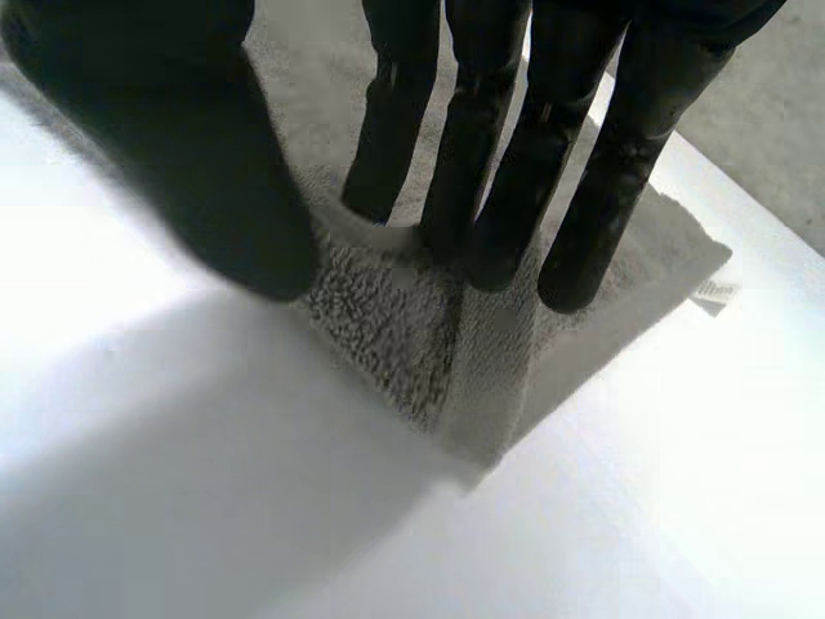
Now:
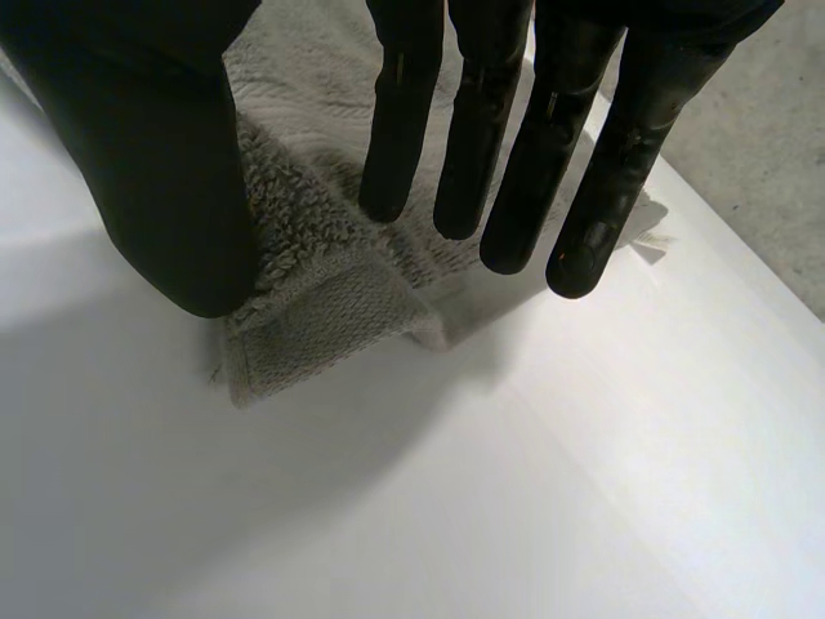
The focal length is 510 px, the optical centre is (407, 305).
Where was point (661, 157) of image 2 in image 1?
[721, 174]
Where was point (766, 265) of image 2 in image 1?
out of view
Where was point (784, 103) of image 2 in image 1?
out of view
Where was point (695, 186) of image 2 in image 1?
[762, 202]
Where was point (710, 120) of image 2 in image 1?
[776, 133]
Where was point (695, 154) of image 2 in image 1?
[760, 168]
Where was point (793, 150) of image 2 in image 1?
out of view
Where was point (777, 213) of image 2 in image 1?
out of view
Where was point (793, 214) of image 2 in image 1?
out of view
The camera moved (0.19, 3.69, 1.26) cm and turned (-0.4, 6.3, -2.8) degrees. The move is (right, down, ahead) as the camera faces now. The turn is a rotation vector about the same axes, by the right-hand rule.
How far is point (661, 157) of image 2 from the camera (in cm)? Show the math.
Match in image 1: (721, 174)
Lens distortion: small
Corrected for the turn = (721, 174) rotated by (0.4, -6.3, 2.8) degrees = (654, 191)
Shift in y = 191 − 157 = 34 px
Pixels from centre = 191 − 305 = -114 px
Depth = (focal length × move down − pixels from centre × move ahead) ÷ shift = (510 × 3.69 − (-114) × 1.26) ÷ 34 = (1881.9 − (-143.64)) ÷ 34 = 2025.54 ÷ 34 = 59.6 cm
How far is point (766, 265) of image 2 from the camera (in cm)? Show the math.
Match in image 1: out of view, so can't triangulate
Estimated depth ≈ 57.4 cm
